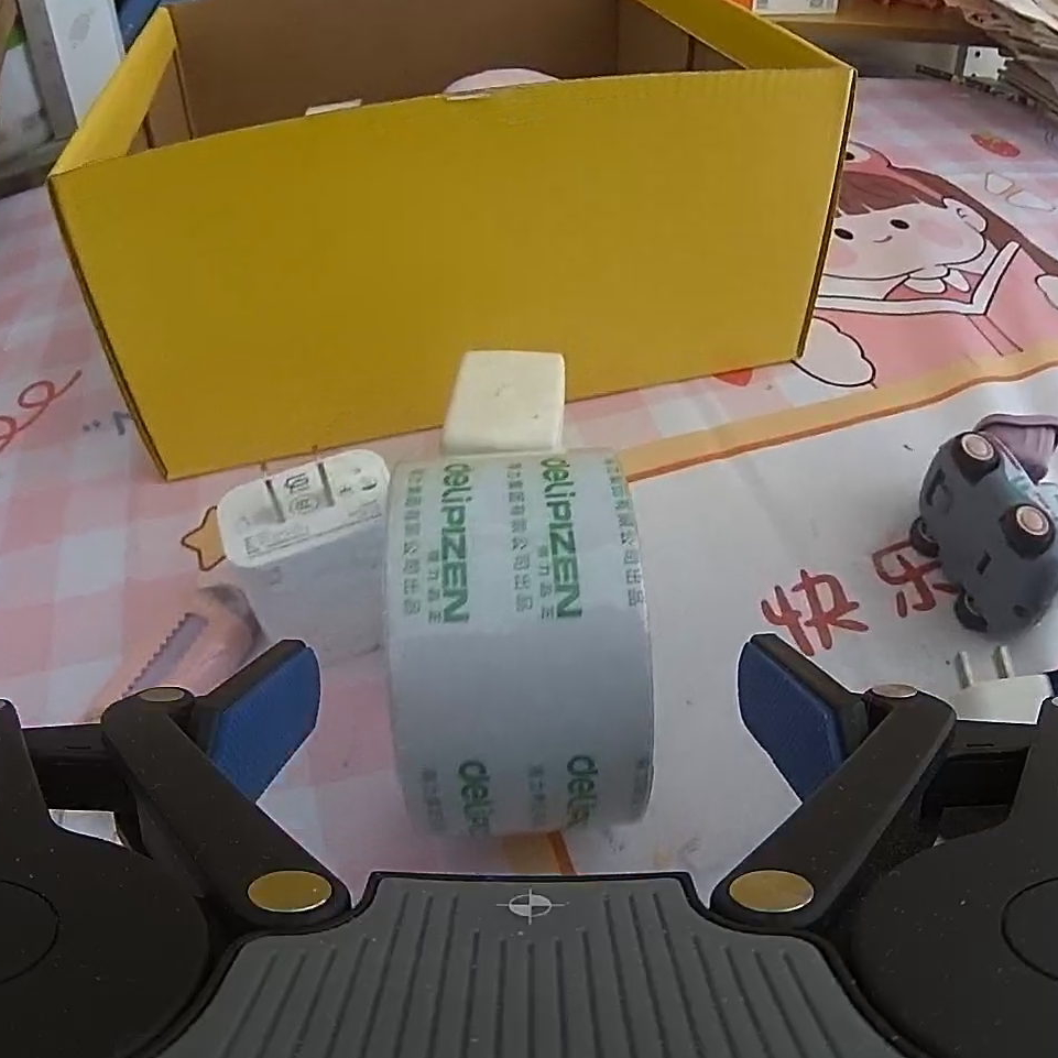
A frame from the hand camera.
Input: Which lies at a shorter distance from the camera: the yellow cardboard box or the tape roll?
(A) the yellow cardboard box
(B) the tape roll
Output: (B)
Input: Could you tell me the width of the tape roll?
(A) 44mm
(B) 92mm
Output: (A)
Input: how long is the tape roll
(A) 73mm
(B) 52mm
Output: (A)
